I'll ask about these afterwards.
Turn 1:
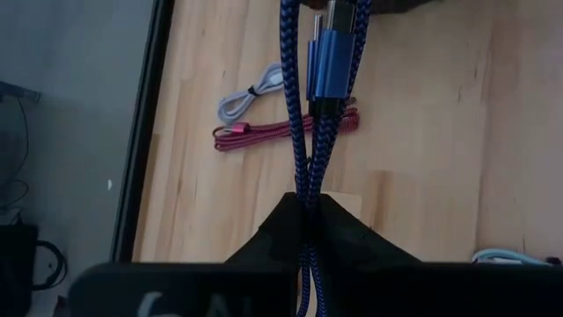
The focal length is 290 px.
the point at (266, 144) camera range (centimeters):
32.0
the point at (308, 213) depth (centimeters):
9.6
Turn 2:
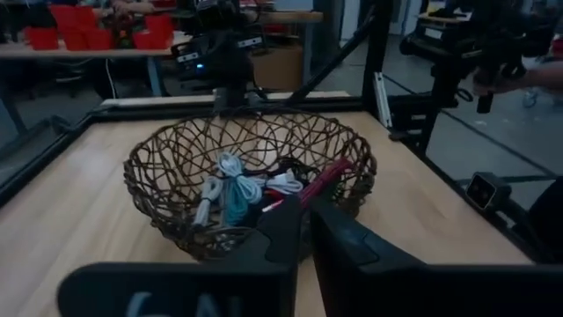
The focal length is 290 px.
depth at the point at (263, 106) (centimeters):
76.5
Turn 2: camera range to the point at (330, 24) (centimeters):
252.8
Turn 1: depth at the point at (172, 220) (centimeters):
36.2
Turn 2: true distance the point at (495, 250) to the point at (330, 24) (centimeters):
254.2
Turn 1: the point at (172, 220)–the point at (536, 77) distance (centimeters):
39.7
